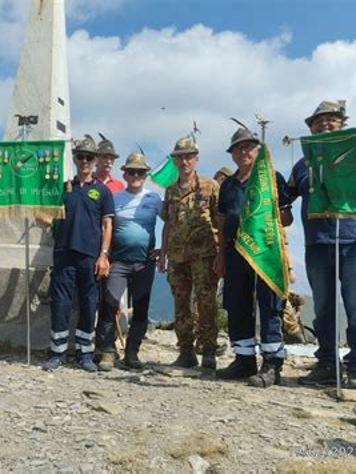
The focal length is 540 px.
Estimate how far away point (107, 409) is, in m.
4.299
